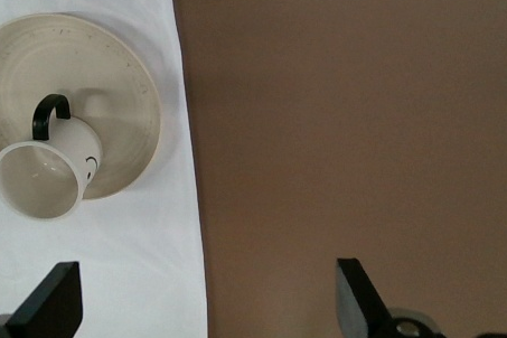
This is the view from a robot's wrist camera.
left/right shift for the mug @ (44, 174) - left 0.22 meters
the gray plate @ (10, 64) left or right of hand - left
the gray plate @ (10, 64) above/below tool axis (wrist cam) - up 0.07 meters
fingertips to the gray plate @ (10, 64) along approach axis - 0.34 meters
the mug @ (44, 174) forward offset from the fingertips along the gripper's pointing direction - 0.37 meters
